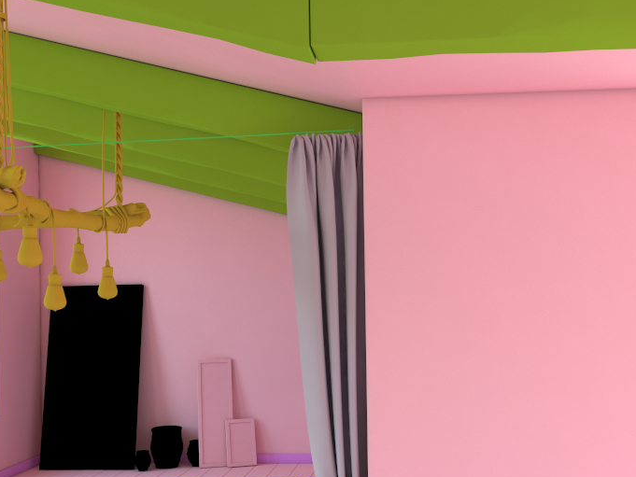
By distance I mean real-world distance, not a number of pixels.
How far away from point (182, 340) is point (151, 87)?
20.1 feet

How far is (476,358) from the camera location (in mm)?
3856

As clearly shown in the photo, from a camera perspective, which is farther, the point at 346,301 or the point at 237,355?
the point at 237,355

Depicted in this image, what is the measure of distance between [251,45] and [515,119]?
1.85 metres

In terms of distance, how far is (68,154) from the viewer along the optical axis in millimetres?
10425

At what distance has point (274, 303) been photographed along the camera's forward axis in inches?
397

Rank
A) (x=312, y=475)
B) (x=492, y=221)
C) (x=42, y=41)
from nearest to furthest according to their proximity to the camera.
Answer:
(x=492, y=221)
(x=42, y=41)
(x=312, y=475)

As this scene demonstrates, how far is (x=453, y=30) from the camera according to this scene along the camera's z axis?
228cm

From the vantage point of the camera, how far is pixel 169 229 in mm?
10331

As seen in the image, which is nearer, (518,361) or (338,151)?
(518,361)

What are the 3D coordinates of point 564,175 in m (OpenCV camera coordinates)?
(1.16, -0.30, 3.87)

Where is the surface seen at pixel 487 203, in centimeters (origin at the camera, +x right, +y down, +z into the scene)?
(80, -17, 390)

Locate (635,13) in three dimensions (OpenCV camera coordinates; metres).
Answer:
(0.85, -0.60, 2.22)

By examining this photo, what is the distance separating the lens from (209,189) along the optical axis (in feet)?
33.4

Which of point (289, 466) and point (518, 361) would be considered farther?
point (289, 466)

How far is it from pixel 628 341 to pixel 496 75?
137 centimetres

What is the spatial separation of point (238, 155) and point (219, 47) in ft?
9.03

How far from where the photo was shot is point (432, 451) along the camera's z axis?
12.6 feet

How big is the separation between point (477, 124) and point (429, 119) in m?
0.23

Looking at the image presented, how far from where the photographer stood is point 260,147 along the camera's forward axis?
646 centimetres

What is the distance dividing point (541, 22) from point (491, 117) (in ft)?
5.56

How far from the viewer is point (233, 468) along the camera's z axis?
31.9 feet

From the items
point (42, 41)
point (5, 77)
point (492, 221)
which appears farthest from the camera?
point (42, 41)
